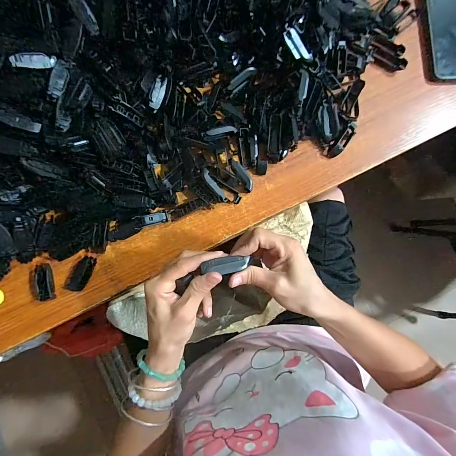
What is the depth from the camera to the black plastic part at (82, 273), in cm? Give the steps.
Edge pixels: (90, 255), (71, 291)
True size parallel to the image plane ≈ 5.7 cm
Size in pixels = √((90 - 71)² + (291 - 255)²) = 41 px
Focal length ≈ 270 px
Depth = focal length · true size / size in pixels = 270 · 5.7 / 41 = 37.5 cm
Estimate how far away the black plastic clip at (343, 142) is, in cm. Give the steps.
Edge pixels: (355, 123), (328, 158)
True size parallel to the image plane ≈ 6.5 cm
Size in pixels = √((355 - 328)² + (158 - 123)²) = 44 px
Depth = focal length · true size / size in pixels = 270 · 6.5 / 44 = 39.9 cm
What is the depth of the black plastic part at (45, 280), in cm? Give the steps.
Edge pixels: (41, 263), (47, 301)
True size parallel to the image plane ≈ 5.1 cm
Size in pixels = √((47 - 41)² + (301 - 263)²) = 38 px
Depth = focal length · true size / size in pixels = 270 · 5.1 / 38 = 36.2 cm
